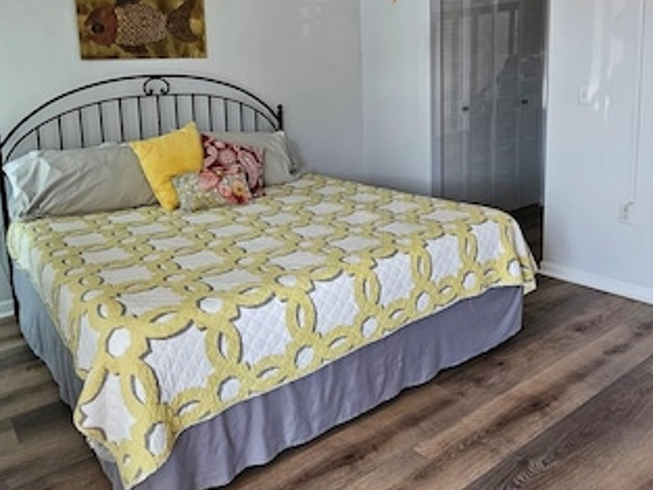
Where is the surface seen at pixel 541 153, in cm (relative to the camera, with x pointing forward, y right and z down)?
(515, 197, -90)

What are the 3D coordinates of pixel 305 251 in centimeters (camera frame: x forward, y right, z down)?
(222, -10, 0)

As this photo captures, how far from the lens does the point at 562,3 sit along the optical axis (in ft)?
10.3

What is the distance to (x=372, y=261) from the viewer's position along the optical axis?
84.1 inches

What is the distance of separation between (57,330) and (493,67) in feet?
12.5

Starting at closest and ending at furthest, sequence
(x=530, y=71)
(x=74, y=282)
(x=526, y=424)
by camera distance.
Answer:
(x=74, y=282), (x=526, y=424), (x=530, y=71)

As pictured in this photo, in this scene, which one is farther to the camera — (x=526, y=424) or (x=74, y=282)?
(x=526, y=424)

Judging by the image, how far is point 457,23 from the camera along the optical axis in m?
4.06

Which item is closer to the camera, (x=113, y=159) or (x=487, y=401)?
(x=487, y=401)

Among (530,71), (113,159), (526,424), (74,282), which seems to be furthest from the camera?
(530,71)

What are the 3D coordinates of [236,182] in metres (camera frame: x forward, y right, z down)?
(3.07, -0.53, -0.38)

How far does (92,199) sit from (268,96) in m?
1.64

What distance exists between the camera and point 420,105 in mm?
4150

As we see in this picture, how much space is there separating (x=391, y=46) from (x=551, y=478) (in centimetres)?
324

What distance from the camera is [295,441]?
82.3 inches

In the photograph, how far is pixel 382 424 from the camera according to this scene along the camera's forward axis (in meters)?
2.28

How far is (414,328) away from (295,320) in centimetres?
67

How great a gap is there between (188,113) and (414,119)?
176cm

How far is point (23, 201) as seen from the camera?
274 cm

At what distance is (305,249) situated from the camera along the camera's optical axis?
7.38 ft

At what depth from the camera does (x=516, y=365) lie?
8.74 ft

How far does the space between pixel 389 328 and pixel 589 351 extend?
1.13 meters
